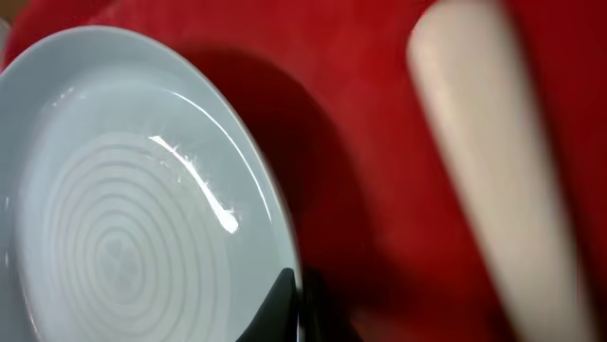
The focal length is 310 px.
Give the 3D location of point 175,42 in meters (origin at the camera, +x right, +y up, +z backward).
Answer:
(-0.052, 0.053, -0.128)

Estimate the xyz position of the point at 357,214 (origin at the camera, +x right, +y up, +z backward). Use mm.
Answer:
(17, -14, -95)

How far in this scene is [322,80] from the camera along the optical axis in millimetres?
97

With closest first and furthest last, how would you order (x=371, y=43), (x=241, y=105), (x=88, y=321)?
(x=371, y=43) < (x=241, y=105) < (x=88, y=321)

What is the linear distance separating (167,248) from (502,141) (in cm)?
11.6

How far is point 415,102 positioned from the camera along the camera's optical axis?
0.086 meters

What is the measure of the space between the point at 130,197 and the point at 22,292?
102 mm

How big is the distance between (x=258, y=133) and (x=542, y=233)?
0.279 feet

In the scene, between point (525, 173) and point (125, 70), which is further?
point (125, 70)

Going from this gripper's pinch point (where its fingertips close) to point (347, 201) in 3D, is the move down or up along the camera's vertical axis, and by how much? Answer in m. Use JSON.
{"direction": "up", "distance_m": 0.025}

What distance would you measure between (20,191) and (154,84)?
0.107 metres

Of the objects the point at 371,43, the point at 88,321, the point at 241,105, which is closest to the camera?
the point at 371,43

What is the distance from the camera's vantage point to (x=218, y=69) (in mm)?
118

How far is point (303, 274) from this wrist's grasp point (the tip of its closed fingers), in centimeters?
0.8

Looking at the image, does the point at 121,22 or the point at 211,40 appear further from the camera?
the point at 121,22

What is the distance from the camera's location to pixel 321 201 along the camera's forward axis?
3.96 inches

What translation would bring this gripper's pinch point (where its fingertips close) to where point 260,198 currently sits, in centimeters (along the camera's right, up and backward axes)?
(-1.3, 2.5, -0.9)

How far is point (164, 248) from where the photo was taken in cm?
12.0

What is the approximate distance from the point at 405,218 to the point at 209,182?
67 millimetres

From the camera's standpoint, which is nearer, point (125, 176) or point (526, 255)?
point (526, 255)

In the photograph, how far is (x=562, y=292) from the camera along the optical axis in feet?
0.226

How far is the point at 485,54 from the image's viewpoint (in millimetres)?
69

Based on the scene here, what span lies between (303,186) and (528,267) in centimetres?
6.4

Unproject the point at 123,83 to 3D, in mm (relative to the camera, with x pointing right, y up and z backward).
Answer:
(-72, 35, -124)

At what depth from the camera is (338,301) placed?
0.327 ft

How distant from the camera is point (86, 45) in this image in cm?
12.2

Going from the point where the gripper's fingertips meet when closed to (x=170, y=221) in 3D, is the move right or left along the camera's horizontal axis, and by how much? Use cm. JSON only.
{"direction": "left", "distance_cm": 5.0}
